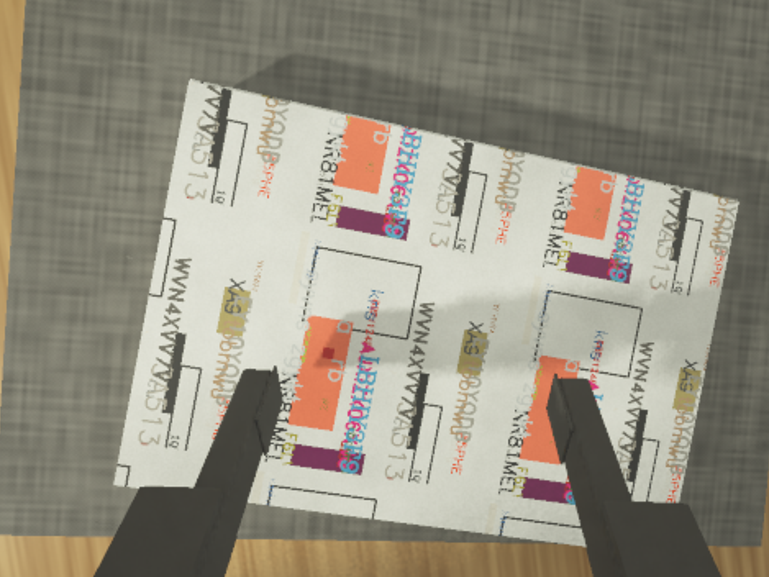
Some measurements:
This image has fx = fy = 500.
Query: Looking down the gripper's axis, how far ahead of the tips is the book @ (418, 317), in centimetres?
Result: approx. 2.9 cm
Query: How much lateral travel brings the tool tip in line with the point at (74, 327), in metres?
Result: left by 0.131 m
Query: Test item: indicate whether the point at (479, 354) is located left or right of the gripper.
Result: right
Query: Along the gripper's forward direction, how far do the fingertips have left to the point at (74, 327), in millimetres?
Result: approx. 31 mm
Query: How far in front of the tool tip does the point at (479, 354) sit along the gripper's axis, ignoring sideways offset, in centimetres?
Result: approx. 2.4 cm
